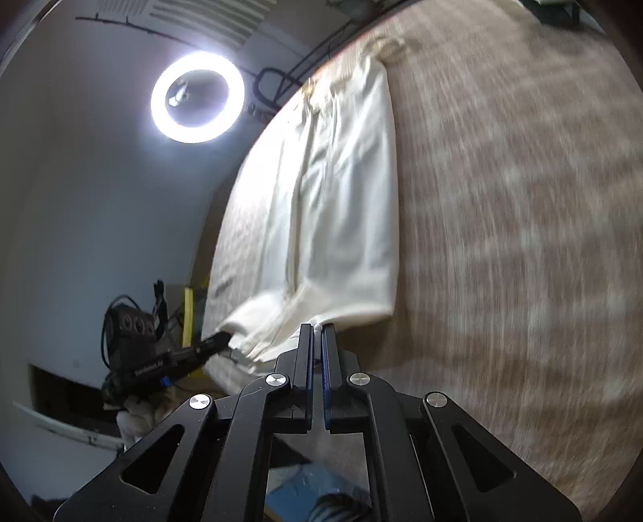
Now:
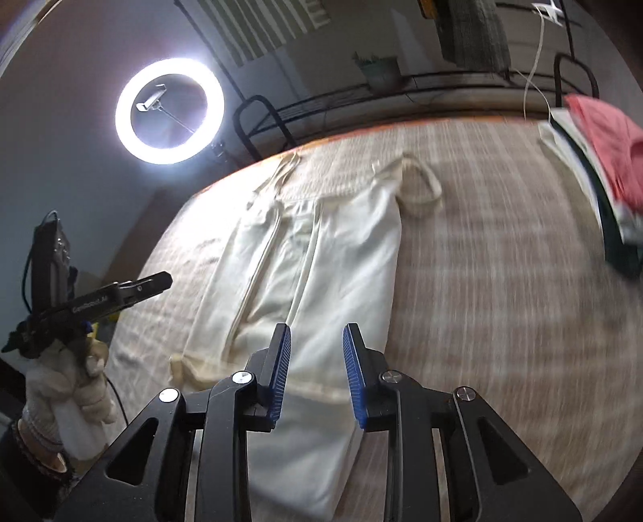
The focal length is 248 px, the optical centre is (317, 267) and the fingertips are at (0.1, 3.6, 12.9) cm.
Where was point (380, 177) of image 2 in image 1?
[364, 53]
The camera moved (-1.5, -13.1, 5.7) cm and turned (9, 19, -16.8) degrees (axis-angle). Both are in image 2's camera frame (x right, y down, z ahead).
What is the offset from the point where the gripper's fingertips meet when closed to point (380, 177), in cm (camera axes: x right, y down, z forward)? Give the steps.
In image 1: (364, 53)
Lens distortion: too large to triangulate
Estimated depth ≈ 25.2 cm
Right of the camera ≈ 6.9 cm
Down from the camera ≈ -9.8 cm
From the fingertips = (right, down, depth) − fingertips = (6.9, -9.8, 25.2) − (0.1, 3.6, 12.9) = (6.8, -13.4, 12.3) cm
Between the fingers? no
